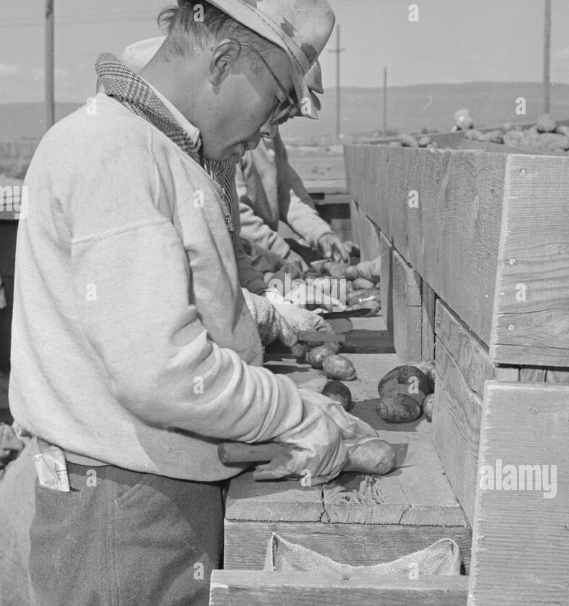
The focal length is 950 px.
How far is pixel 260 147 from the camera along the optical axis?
6.60 metres

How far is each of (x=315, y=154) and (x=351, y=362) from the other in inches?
2150

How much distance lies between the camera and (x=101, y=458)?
6.58 ft

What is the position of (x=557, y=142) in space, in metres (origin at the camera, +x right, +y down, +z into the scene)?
(1.42, -0.84, 4.97)

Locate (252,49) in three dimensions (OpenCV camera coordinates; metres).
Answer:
(-0.07, -0.54, 2.05)

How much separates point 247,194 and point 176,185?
14.6 feet

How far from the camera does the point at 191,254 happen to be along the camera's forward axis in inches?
75.8

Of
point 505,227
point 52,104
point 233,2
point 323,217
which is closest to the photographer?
point 505,227

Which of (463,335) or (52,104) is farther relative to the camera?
(52,104)

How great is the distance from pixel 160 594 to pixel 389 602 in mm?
580

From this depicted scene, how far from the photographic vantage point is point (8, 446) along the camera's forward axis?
738cm

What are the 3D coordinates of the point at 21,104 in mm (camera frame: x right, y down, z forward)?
(-21521, -16240, 79147)

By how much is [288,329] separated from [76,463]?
1.56 meters

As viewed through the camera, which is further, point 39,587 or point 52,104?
point 52,104

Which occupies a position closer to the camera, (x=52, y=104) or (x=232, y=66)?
(x=232, y=66)

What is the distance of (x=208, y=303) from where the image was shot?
1.97m

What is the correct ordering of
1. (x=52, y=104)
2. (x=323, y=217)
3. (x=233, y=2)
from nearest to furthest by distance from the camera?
(x=233, y=2)
(x=323, y=217)
(x=52, y=104)

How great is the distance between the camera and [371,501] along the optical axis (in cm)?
203

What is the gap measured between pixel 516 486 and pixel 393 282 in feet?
7.31

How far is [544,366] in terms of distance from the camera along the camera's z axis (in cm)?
166

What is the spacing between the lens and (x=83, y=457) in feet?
6.73

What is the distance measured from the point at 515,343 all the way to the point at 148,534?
923 millimetres

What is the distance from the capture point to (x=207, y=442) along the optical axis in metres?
2.07
